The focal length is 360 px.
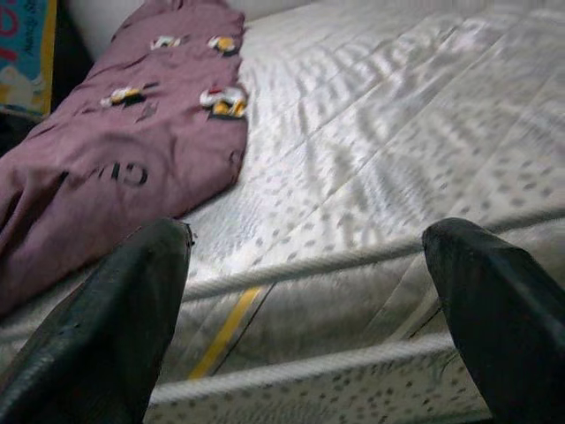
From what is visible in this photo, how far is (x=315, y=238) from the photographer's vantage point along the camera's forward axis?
0.282 meters

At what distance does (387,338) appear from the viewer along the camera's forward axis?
0.852 ft

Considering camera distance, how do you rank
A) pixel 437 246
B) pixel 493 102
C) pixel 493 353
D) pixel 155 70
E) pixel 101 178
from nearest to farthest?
1. pixel 493 353
2. pixel 437 246
3. pixel 101 178
4. pixel 493 102
5. pixel 155 70

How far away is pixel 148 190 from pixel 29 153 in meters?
0.436

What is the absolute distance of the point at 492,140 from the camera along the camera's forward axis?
0.328 metres

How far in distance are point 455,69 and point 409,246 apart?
34.4 centimetres

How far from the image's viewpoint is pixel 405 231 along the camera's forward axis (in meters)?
0.265

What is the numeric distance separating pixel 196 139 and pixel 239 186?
0.105 meters

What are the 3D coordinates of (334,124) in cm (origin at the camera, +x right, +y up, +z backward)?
(6.4, 10.2, -43.9)

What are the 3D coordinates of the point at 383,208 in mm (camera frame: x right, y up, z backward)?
(82, 1, -290)

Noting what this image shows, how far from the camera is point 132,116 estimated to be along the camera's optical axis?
629mm

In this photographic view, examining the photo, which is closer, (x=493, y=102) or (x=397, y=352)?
(x=397, y=352)

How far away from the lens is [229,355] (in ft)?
0.878

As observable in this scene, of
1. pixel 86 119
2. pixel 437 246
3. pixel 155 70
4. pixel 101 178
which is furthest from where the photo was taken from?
pixel 155 70

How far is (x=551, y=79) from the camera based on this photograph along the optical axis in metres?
0.392

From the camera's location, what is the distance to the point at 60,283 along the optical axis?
311 mm

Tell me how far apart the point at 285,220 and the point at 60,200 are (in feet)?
0.641

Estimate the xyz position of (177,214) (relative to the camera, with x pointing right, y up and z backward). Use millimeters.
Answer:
(-101, -5, -352)

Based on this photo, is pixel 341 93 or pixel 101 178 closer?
pixel 101 178

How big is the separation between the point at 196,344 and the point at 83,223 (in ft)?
0.474

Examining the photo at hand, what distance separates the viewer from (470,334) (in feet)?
0.264

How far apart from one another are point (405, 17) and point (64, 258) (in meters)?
0.811
